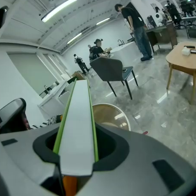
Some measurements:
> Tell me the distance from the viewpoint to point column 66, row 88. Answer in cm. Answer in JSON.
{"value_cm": 154.1}
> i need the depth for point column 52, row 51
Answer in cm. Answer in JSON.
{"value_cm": 276.2}
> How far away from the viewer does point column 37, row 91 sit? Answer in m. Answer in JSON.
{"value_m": 1.274}
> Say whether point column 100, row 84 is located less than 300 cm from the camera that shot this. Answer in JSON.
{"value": true}
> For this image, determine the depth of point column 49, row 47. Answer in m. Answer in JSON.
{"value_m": 2.253}
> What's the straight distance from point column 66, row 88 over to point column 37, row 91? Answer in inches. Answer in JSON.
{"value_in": 33.2}
